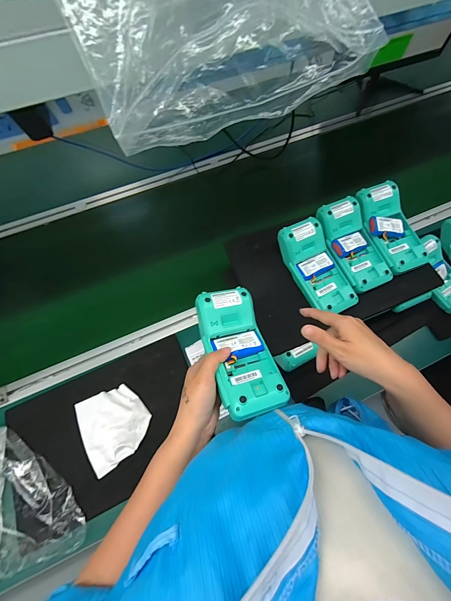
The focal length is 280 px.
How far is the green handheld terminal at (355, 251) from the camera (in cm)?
51.3
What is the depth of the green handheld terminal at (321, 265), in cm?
49.8
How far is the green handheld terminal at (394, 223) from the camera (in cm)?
52.0
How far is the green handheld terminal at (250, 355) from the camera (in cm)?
35.9
